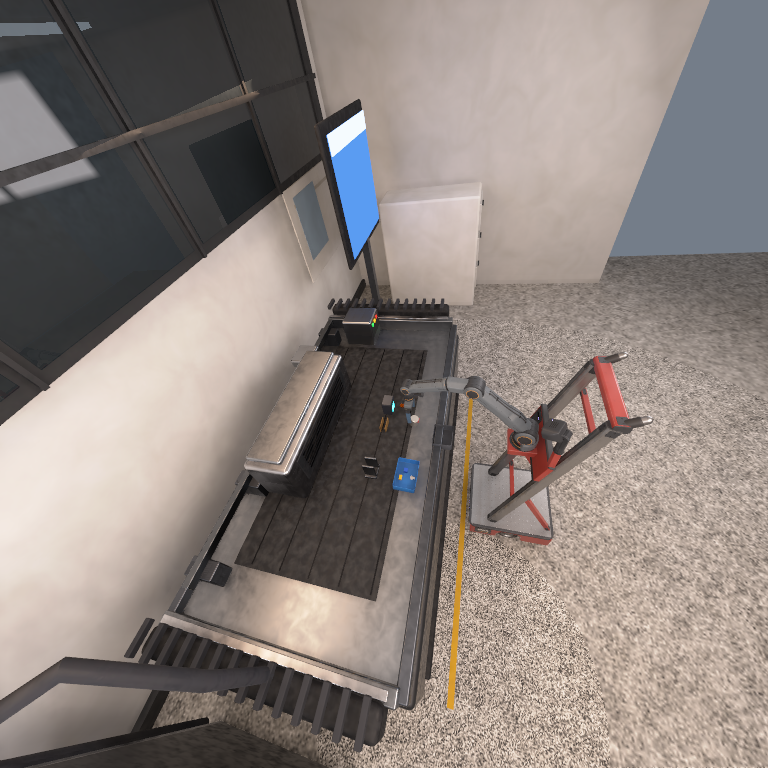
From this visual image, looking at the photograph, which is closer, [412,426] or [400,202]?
[412,426]

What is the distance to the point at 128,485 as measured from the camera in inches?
71.81

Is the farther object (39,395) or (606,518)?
(606,518)

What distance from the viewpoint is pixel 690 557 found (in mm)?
2204

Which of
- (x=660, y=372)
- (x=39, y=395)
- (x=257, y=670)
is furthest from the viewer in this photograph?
(x=660, y=372)

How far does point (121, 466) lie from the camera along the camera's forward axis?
1.779m

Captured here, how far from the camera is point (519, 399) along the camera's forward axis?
3317 mm

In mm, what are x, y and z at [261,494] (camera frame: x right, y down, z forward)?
(-806, 727, 2049)

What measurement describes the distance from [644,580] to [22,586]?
354.9 cm

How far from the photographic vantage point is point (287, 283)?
3210 mm

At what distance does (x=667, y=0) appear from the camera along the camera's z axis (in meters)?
2.604

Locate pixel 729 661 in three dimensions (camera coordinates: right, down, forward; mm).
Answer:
(2051, 1647, 1848)

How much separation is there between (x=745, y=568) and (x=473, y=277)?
11.855 ft

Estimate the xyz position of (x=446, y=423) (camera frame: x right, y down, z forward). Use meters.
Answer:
(0.469, 0.297, 2.337)

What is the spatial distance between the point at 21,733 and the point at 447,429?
2.601 metres

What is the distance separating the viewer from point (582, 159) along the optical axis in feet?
11.428

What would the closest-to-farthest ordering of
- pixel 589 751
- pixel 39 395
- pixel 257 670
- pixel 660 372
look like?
1. pixel 257 670
2. pixel 39 395
3. pixel 589 751
4. pixel 660 372

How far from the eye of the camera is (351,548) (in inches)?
69.86

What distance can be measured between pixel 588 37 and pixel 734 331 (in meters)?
3.364

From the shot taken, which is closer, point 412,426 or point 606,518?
point 412,426

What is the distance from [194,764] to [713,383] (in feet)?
15.692

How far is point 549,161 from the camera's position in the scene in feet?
11.686

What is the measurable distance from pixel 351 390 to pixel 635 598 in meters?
2.461
